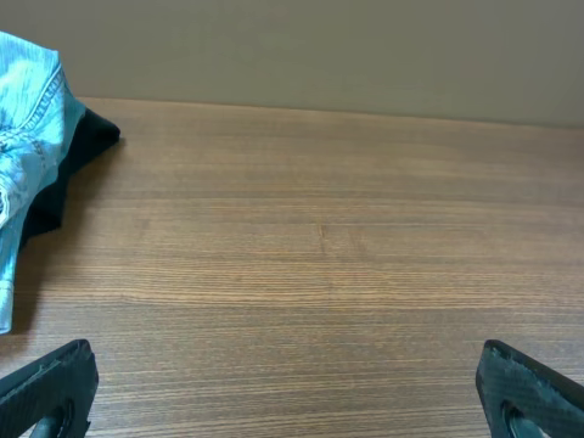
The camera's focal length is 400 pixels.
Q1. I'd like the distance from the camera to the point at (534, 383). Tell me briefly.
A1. Maybe 7.4 centimeters.

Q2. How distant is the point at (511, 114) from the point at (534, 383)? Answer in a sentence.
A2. They're about 68.3 centimeters apart.

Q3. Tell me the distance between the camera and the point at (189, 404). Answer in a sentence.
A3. The depth is 24.1 centimeters.

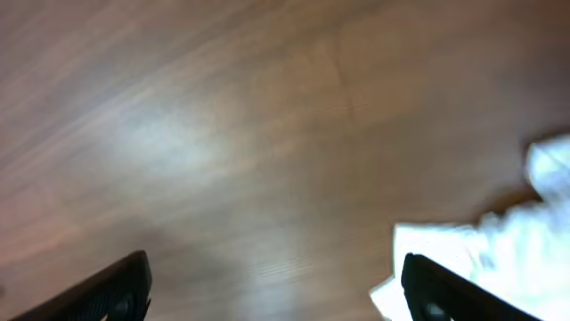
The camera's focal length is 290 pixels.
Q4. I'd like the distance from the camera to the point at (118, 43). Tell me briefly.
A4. Maybe 35.3 centimeters.

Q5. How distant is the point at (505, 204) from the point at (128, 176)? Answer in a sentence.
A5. They're about 45.7 centimeters apart.

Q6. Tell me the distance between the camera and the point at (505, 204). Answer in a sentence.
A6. The depth is 29.5 centimeters.

